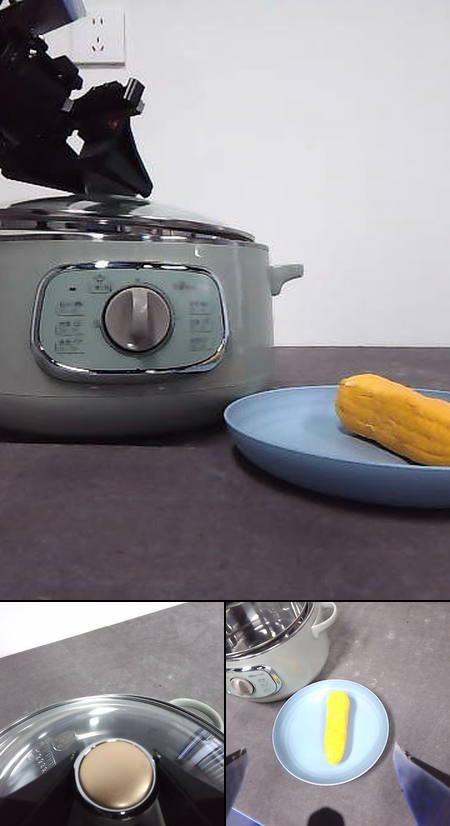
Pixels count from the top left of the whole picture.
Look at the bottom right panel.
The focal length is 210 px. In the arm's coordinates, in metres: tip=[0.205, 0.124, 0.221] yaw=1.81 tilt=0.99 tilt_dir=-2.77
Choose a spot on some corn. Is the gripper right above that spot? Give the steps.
Corn: pixel (337, 725)
Where the gripper would land: (347, 813)
Gap right in the picture ≈ -0.007 m
Gap up in the picture ≈ 0.125 m
Picture right, in the arm's axes = (cos(yaw), sin(yaw)) = (cos(1.81), sin(1.81)) = (-0.237, 0.972)
Picture up, in the arm's axes = (-sin(yaw), cos(yaw)) = (-0.972, -0.237)
Move = gap right × picture right + gap up × picture up = -0.007 × (-0.237, 0.972) + 0.125 × (-0.972, -0.237) = (-0.120, -0.036) m
Goal = tip + move = (0.205, 0.124) + (-0.120, -0.036) = (0.085, 0.088) m
Distance to move = √((-0.120)² + (-0.036)²) = 0.125 m
Lined up (within 0.02 m)? 0.125 ≥ 0.02, so no
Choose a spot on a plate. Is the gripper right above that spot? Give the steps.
Plate: pixel (305, 741)
Where the gripper would land: (347, 813)
Gap right in the picture ≈ -0.067 m
Gap up in the picture ≈ 0.115 m
Picture right, in the arm's axes = (cos(yaw), sin(yaw)) = (cos(1.81), sin(1.81)) = (-0.237, 0.972)
Picture up, in the arm's axes = (-sin(yaw), cos(yaw)) = (-0.972, -0.237)
Move = gap right × picture right + gap up × picture up = -0.067 × (-0.237, 0.972) + 0.115 × (-0.972, -0.237) = (-0.096, -0.092) m
Goal = tip + move = (0.205, 0.124) + (-0.096, -0.092) = (0.109, 0.032) m
Distance to move = √((-0.096)² + (-0.092)²) = 0.133 m
Lined up (within 0.02 m)? 0.133 ≥ 0.02, so no
